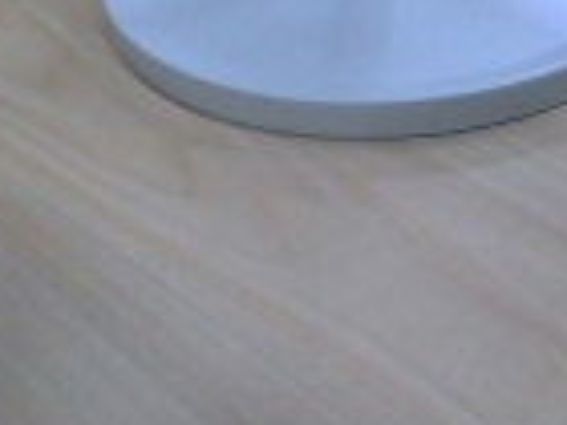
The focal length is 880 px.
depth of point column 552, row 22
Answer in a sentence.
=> It's about 278 mm away.
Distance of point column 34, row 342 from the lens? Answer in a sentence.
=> I'd estimate 217 mm.
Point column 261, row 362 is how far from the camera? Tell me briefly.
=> Close to 205 mm.
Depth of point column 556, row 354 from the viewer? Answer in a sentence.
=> It's roughly 199 mm from the lens.
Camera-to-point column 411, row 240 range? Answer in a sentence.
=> It's roughly 230 mm from the lens.
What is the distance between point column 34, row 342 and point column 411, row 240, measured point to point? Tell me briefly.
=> 99 mm or so.
